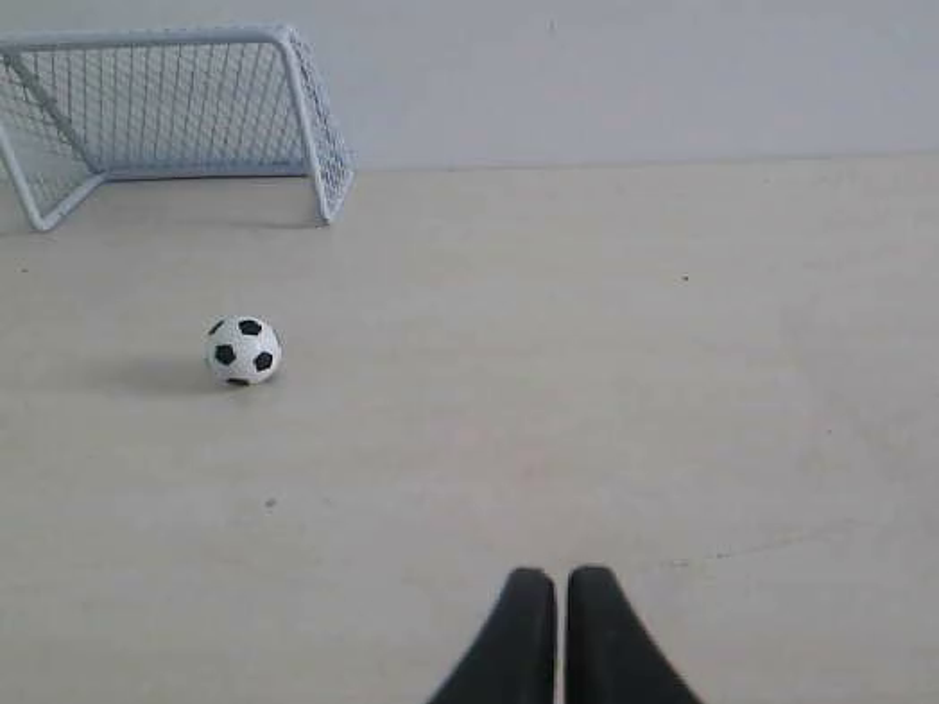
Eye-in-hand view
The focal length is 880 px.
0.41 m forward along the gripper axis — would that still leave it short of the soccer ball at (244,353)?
Nope.
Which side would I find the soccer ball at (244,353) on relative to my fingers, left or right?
Left.
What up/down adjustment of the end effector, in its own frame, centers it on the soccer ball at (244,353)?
0.060 m down.
